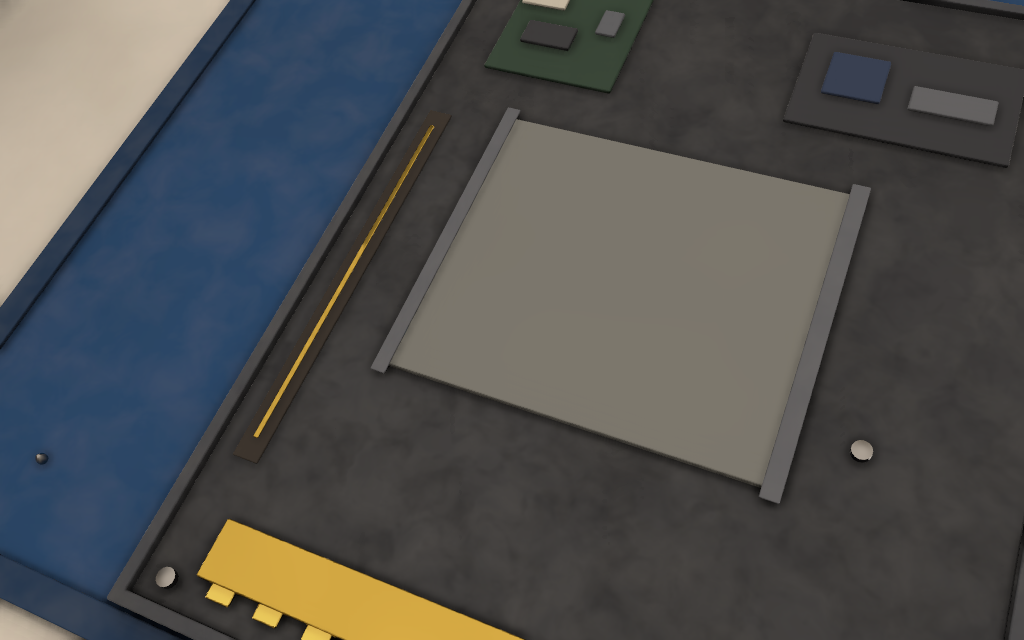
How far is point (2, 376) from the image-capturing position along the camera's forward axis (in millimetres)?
891

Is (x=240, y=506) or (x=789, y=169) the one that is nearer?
(x=240, y=506)

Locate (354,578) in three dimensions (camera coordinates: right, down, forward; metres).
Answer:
(-0.121, 0.198, 0.714)

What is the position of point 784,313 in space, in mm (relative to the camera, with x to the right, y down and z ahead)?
(228, -5, 780)

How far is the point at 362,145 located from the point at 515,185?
0.625 feet

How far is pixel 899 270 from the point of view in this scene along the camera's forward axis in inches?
31.24

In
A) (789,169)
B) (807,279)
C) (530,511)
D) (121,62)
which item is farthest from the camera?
(121,62)

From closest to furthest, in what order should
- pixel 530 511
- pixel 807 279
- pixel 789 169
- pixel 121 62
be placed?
1. pixel 530 511
2. pixel 807 279
3. pixel 789 169
4. pixel 121 62

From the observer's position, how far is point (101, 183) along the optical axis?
99.3 centimetres

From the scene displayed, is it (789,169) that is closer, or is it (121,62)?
(789,169)

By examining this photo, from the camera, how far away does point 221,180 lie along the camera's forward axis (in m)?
0.978

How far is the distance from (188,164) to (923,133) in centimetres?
73.6

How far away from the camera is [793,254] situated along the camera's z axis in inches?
31.79

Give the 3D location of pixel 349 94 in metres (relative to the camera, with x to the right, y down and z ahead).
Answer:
(-0.177, -0.245, 1.015)

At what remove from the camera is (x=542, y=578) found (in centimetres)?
70.4

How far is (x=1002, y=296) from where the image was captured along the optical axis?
0.769 meters

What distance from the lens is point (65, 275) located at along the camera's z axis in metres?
0.942

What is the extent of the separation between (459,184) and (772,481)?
40.7cm

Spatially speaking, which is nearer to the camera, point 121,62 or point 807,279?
point 807,279

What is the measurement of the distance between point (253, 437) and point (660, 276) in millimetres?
377

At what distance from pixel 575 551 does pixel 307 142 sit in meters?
0.529

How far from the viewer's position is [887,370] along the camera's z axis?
750mm

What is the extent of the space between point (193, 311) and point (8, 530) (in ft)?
0.812
